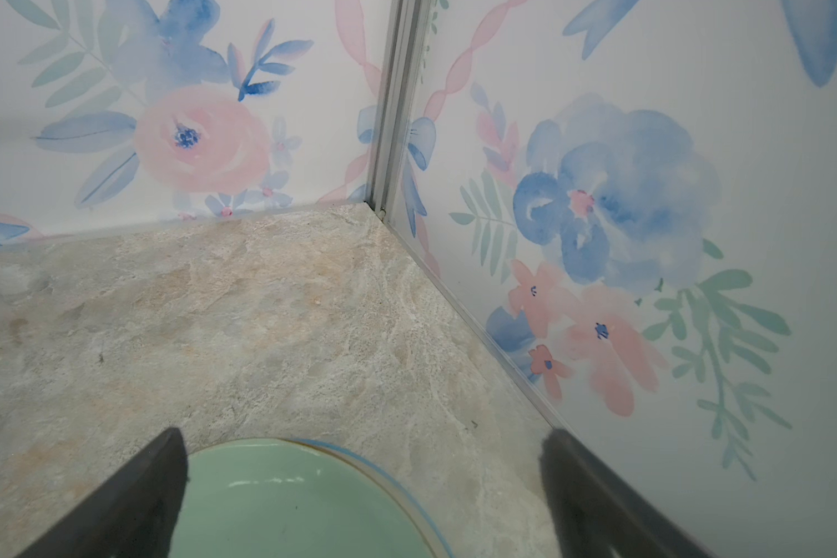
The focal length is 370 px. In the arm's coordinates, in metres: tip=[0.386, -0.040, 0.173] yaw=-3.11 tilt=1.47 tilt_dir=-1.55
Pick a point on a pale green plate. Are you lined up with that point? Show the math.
Pale green plate: pixel (284, 506)
Going straight down, the gripper lands: below the image
Error right in the image ~ -0.025 m
Error up in the image ~ 0.054 m
Image right, in the arm's axes = (cos(yaw), sin(yaw)) = (cos(-3.11), sin(-3.11)) = (-1.000, -0.032)
Image up, in the arm's axes = (-sin(yaw), cos(yaw)) = (0.032, -1.000)
Move = error right * image right + error up * image up = -0.025 * (-1.000, -0.032) + 0.054 * (0.032, -1.000) = (0.027, -0.053) m
Target = tip + move = (0.386, -0.040) + (0.027, -0.053) = (0.413, -0.093) m
Length of the move = sqrt(0.027**2 + (-0.053)**2) = 0.059 m
Lined up (within 0.02 m)? 0.059 >= 0.02, so no
